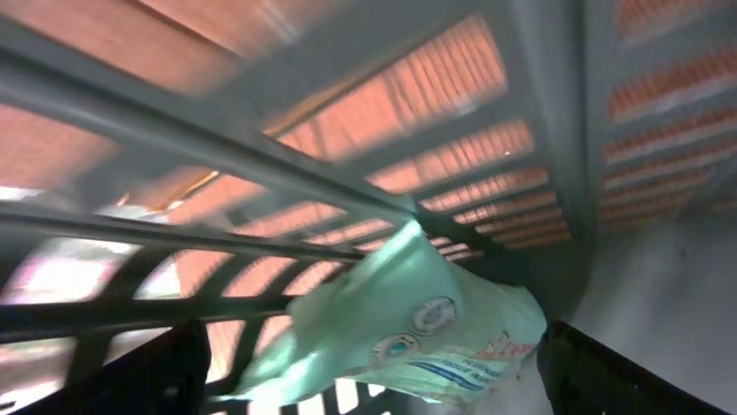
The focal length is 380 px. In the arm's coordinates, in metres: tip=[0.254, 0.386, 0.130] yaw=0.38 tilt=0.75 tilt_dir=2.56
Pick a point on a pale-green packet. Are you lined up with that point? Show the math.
Pale-green packet: at (426, 329)
Spot straight below the gripper: (375, 337)
Error right in the picture ≈ 0.010 m
Error up in the picture ≈ 0.001 m
Picture right, in the arm's axes = (cos(yaw), sin(yaw)) = (cos(0.38), sin(0.38)) = (0.929, 0.371)
Picture up, in the arm's axes = (-sin(yaw), cos(yaw)) = (-0.371, 0.929)
Move = error right × picture right + error up × picture up = 0.010 × (0.929, 0.371) + 0.001 × (-0.371, 0.929) = (0.009, 0.005) m
New position = tip + move = (0.254, 0.386) + (0.009, 0.005) = (0.263, 0.391) m
Distance to move = √(0.009² + 0.005²) = 0.010 m
Lined up (within 0.02 m)? 0.010 < 0.02, so yes
